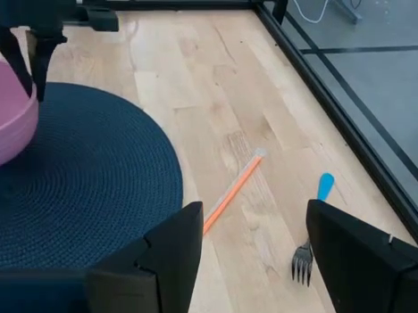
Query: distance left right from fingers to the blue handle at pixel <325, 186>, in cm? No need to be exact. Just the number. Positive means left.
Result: -13
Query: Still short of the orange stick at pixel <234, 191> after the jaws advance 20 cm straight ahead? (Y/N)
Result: Y
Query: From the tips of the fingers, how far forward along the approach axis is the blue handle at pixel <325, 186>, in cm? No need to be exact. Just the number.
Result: 26
